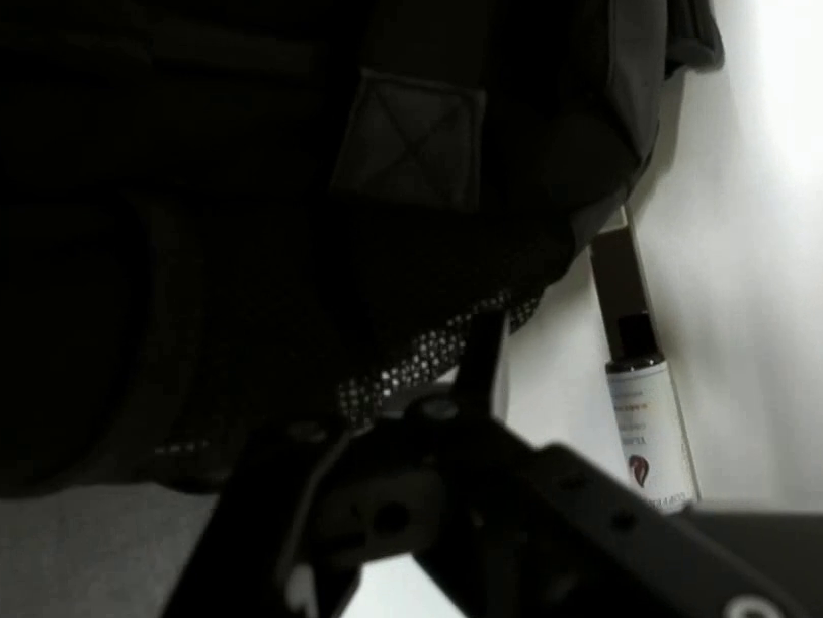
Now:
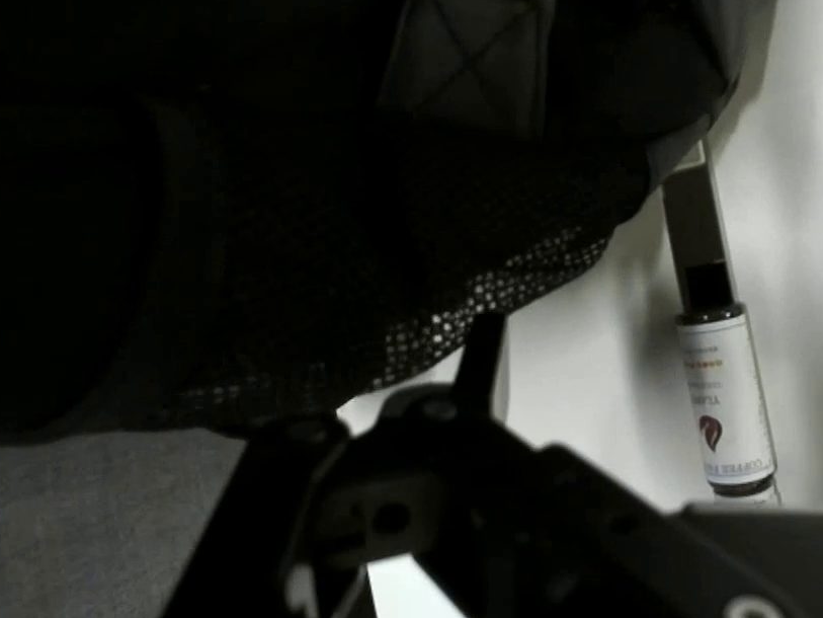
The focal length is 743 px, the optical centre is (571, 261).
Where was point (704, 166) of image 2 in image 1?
[626, 228]
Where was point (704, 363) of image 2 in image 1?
[631, 406]
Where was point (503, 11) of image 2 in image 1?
[441, 104]
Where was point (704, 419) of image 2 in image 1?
[632, 458]
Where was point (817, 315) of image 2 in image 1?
[730, 360]
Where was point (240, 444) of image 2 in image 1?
[194, 499]
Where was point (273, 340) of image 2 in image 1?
[241, 400]
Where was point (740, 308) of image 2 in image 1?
[662, 356]
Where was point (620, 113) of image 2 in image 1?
[546, 188]
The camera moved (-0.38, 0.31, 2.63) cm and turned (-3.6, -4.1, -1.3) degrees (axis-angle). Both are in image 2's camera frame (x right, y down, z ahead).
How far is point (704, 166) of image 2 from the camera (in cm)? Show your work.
Same point in image 1: (626, 228)
Lens distortion: small
Without the rotation = (626, 228) rotated by (3.6, 4.1, 1.3) degrees = (682, 182)
Shift in x = 682 − 704 = -22 px
Pixels from centre = 682 − 571 = 111 px
Depth = (focal length × move right − pixels from centre × move ahead) / shift = (743 × (-0.38) − 111 × 2.63) / (-22) = (-282.34 − 291.93) / (-22) = -574.27 / (-22) = 26.1 cm
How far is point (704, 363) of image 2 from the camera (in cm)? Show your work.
Same point in image 1: (631, 406)
Lens distortion: small
Without the rotation = (631, 406) rotated by (3.6, 4.1, 1.3) degrees = (681, 361)
Shift in x = 681 − 704 = -23 px
Pixels from centre = 681 − 571 = 110 px
Depth = (focal length × move right − pixels from centre × move ahead) / shift = (743 × (-0.38) − 110 × 2.63) / (-23) = (-282.34 − 289.3) / (-23) = -571.64 / (-23) = 24.9 cm
